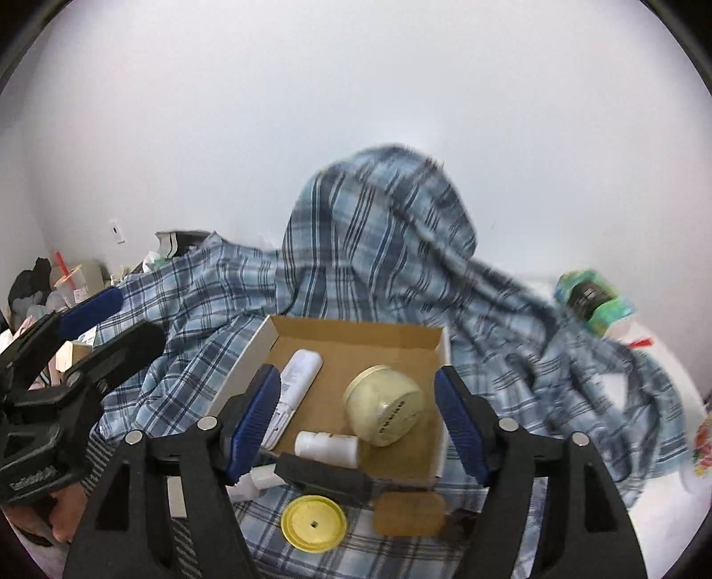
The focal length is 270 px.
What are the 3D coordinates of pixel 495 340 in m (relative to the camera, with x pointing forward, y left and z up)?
(0.311, -0.177, -0.055)

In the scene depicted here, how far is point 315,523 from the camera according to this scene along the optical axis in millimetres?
179

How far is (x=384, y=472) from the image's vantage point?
0.222 metres

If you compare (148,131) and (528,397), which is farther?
(148,131)

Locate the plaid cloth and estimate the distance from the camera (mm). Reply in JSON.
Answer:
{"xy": [534, 356], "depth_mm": 251}

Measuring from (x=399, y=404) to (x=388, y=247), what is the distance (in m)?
0.183

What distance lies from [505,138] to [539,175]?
83mm

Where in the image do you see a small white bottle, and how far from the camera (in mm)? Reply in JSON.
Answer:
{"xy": [327, 445], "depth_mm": 221}

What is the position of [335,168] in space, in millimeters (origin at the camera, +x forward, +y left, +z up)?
(309, 24, 158)

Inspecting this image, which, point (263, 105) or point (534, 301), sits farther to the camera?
point (263, 105)

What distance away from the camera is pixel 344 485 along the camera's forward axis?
160mm

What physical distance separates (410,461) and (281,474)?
0.127m

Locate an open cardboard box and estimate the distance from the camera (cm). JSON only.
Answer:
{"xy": [356, 329], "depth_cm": 34.9}

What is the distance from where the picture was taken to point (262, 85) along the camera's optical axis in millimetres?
354

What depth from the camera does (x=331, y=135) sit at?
1.296ft

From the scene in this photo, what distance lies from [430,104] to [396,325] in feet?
1.083

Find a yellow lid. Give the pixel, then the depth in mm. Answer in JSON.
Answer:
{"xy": [313, 523], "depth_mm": 178}

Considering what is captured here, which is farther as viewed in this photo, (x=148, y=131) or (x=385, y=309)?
(x=148, y=131)

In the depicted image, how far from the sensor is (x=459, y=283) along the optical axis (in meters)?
0.338

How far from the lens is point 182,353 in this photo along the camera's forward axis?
360 millimetres

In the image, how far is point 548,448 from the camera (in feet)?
0.199

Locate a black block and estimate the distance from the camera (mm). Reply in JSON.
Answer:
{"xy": [321, 479], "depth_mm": 165}

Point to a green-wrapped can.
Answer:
[592, 303]
